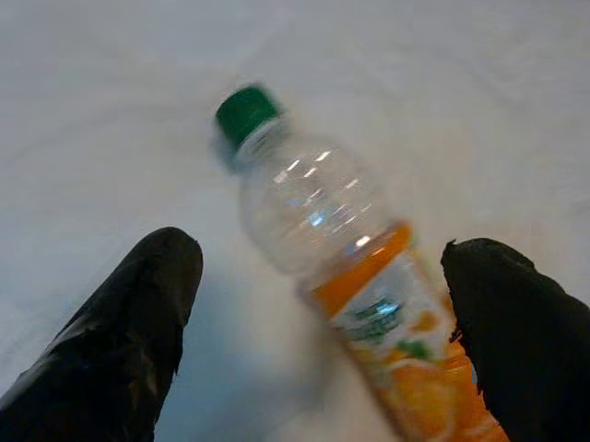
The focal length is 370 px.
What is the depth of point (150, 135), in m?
0.18
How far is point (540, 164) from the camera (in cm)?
26.6
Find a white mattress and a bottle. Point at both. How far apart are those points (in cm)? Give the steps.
White mattress: at (459, 97), depth: about 25.7 cm
Bottle: at (316, 215), depth: about 18.8 cm
Gap across the image: about 13.3 cm
Depth gap = 25.7 - 18.8 = 6.9 cm
Distance = sqrt(gap across the image^2 + depth gap^2) = sqrt(13.3^2 + 6.9^2) = 15.0 cm
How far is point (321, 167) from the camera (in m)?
0.20
